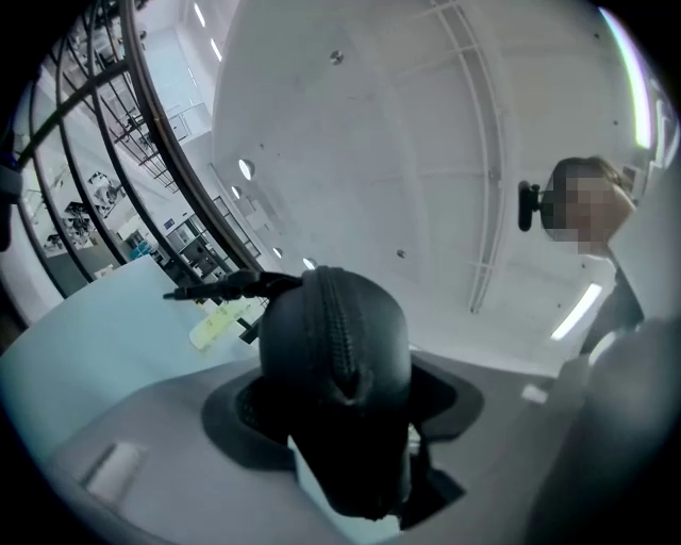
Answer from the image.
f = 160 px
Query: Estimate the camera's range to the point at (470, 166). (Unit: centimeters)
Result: It's 163 cm away.
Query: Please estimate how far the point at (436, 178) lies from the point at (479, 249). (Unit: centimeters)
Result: The distance is about 140 cm.
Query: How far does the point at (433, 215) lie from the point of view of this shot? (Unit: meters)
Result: Roughly 2.55 m.
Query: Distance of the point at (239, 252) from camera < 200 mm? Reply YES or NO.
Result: NO
